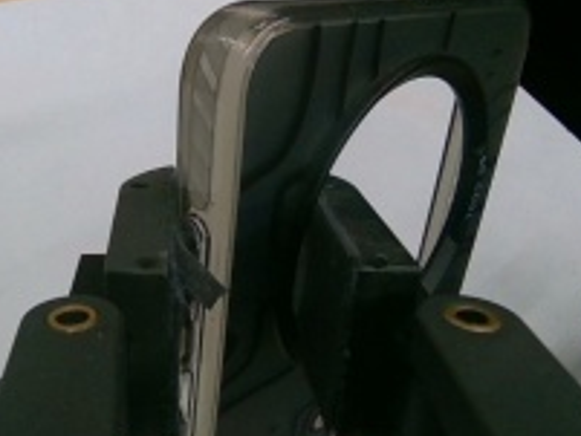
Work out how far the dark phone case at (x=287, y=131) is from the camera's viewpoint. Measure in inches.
3.2
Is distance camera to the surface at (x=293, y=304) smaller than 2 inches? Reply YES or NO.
NO.
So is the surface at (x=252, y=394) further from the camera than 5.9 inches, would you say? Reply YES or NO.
NO.
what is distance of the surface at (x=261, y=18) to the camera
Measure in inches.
3.0
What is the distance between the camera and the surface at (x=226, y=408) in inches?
3.6
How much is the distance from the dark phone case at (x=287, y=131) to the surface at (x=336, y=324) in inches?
1.0
